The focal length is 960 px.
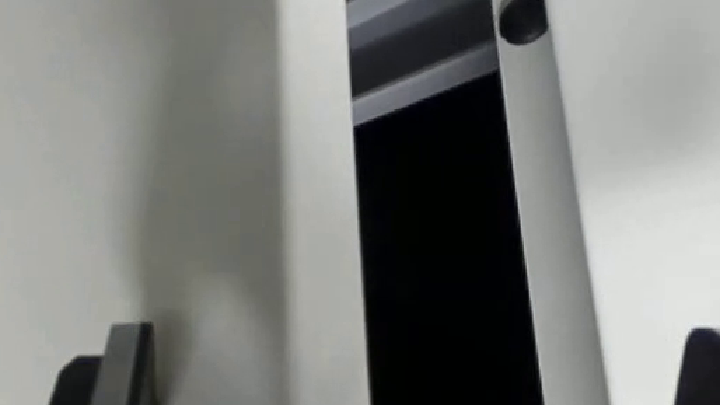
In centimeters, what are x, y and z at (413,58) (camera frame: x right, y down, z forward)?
(1.8, -5.0, 34.3)

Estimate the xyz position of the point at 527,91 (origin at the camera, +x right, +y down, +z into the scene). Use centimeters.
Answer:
(4.3, -2.9, 26.1)

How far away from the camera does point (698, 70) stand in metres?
0.223

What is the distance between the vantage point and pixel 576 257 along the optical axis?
235 mm

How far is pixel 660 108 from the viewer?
22.5 cm

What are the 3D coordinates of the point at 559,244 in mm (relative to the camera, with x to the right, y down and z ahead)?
(47, 10, 239)

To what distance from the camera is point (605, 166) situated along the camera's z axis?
0.753 feet

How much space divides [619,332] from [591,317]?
0.46 inches

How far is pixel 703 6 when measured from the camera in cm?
22.7

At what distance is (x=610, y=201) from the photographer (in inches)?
8.94

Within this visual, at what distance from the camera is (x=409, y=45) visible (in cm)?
34.9

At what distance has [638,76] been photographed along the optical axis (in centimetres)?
23.0

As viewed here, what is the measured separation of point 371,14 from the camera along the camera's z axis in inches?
14.16
